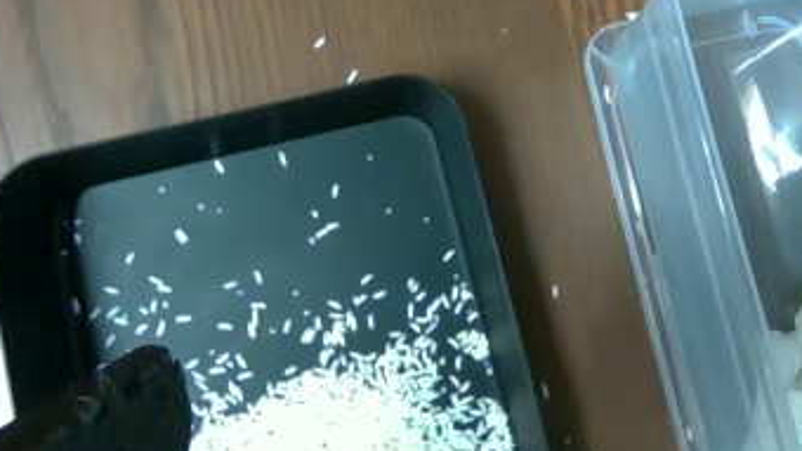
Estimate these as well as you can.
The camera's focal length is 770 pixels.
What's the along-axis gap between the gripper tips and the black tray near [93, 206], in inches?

Close to 8.0 inches.

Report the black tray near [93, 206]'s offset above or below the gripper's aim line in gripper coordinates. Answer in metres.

The gripper should go 0.106 metres down.

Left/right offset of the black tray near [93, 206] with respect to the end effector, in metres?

Best guess: 0.172 metres left.

